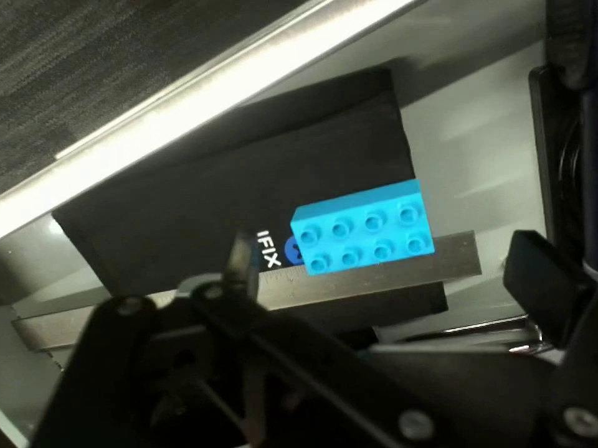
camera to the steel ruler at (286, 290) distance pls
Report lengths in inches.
10.3 in
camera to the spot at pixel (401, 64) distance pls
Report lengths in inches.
9.5 in
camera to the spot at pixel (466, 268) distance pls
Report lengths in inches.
9.4 in
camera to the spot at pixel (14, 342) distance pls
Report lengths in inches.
13.0 in
